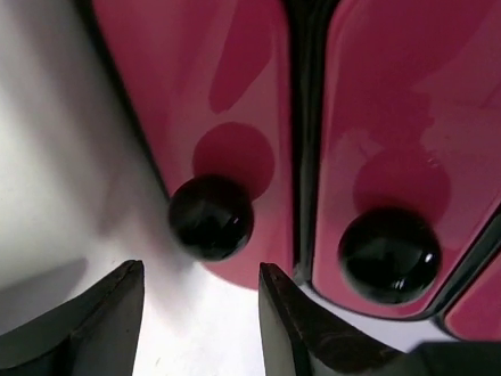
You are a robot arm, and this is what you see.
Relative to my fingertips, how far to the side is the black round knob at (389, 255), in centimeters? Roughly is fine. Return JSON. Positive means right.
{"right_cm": 6}
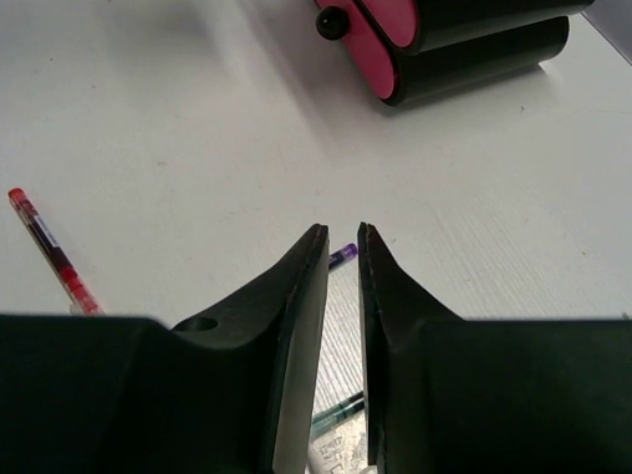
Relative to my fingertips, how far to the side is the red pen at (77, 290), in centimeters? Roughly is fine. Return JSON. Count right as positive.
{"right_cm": -18}
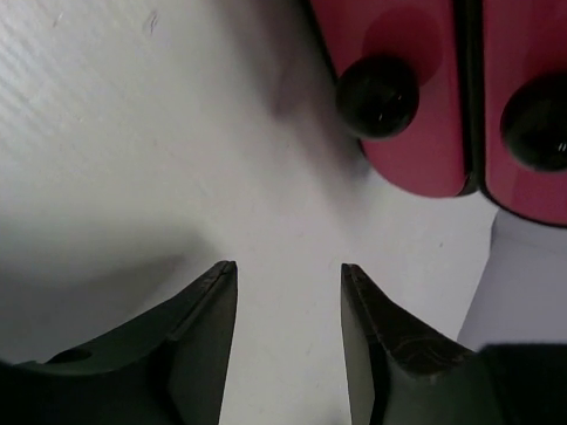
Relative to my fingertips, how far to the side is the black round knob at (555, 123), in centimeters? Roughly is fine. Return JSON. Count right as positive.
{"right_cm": 8}
